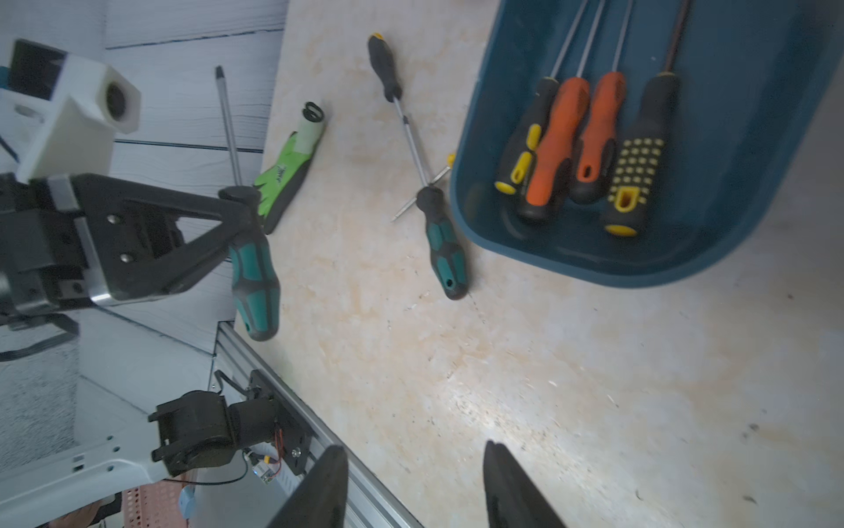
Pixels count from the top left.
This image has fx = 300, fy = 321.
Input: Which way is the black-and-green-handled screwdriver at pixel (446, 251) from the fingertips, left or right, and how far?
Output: Close to 2.5 centimeters right.
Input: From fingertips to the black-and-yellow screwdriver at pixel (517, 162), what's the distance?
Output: About 20.5 centimeters from the black-and-yellow screwdriver at pixel (517, 162).
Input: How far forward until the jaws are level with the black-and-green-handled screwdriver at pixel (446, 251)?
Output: Roughly 18.2 centimeters ahead of the tips.
